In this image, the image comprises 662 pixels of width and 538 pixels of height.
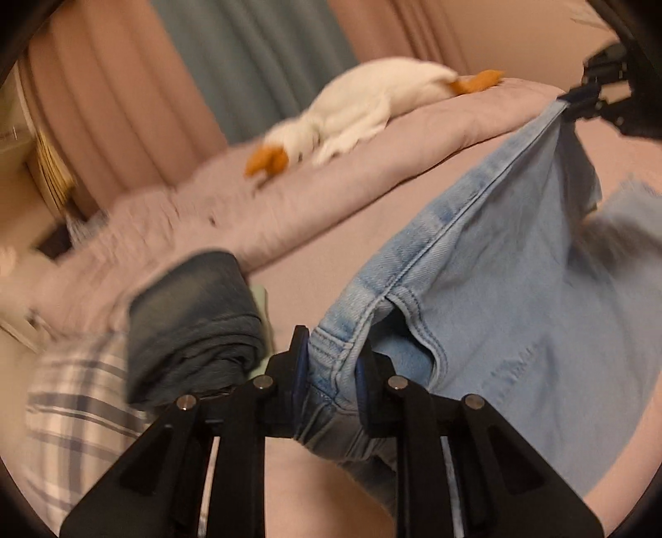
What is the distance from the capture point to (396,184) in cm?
45.0

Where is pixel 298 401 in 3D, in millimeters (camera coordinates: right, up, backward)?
(-12, -45, -78)

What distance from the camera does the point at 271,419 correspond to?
6.7 cm

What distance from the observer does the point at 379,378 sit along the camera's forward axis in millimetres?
82

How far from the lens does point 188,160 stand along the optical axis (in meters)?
0.95

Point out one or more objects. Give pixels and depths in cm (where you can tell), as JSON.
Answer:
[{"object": "folded dark grey jeans", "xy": [190, 319], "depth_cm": 24.7}, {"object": "light blue denim pants", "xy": [517, 298]}]

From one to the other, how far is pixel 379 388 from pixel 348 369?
0.02m

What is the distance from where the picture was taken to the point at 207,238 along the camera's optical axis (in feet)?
1.46

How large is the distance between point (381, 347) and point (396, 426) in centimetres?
6.1

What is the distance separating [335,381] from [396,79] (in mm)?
717

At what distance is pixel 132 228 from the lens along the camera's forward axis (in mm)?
615

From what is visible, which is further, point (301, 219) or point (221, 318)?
point (301, 219)

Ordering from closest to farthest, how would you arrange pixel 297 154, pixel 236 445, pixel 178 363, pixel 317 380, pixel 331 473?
pixel 236 445, pixel 317 380, pixel 331 473, pixel 178 363, pixel 297 154

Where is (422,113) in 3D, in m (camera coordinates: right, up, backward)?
(0.231, 0.402, -0.531)

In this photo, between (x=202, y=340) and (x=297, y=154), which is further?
(x=297, y=154)

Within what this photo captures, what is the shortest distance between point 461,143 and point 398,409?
54.9cm

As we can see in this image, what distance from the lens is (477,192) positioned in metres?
0.12

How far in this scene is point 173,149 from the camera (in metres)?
0.89
